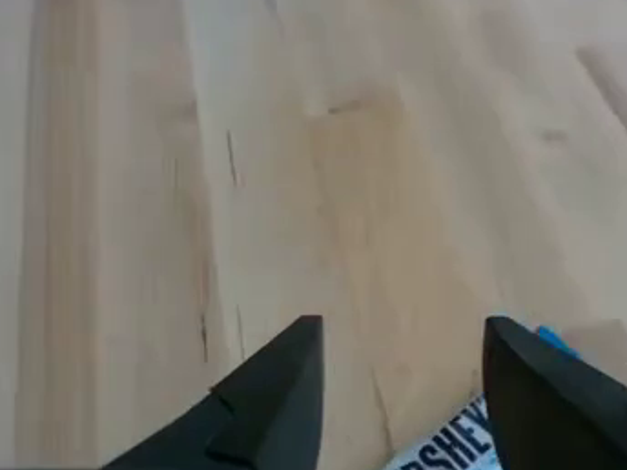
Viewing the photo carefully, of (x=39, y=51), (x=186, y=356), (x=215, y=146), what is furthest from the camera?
(x=39, y=51)

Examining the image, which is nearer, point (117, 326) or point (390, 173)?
point (117, 326)

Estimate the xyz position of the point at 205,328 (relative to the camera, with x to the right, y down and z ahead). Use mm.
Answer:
(-37, 33, 209)

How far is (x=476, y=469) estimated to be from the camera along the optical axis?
0.164 meters

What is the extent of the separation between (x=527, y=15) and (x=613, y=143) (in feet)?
0.296

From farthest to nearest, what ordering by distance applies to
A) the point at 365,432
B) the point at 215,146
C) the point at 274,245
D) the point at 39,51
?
the point at 39,51 > the point at 215,146 > the point at 274,245 > the point at 365,432

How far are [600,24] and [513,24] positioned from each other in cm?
4.3

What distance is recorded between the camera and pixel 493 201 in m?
0.230

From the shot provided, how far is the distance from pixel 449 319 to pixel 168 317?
98 mm

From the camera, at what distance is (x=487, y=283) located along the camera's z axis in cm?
20.9

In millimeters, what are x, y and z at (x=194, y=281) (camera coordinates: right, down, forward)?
(-43, 17, 221)

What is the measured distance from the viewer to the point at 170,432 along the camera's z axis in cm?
6.6

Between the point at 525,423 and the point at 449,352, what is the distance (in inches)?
4.45

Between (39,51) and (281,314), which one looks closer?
(281,314)

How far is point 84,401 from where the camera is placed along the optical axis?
19.8 cm

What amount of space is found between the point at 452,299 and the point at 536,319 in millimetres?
30

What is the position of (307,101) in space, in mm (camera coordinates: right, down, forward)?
(-2, -60, 270)

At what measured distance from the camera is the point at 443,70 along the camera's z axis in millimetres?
275

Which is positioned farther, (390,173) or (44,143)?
(44,143)

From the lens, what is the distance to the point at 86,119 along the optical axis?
0.274 meters

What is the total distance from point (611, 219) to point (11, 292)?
0.226m

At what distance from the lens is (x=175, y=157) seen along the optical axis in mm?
257

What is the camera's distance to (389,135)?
25.4 centimetres
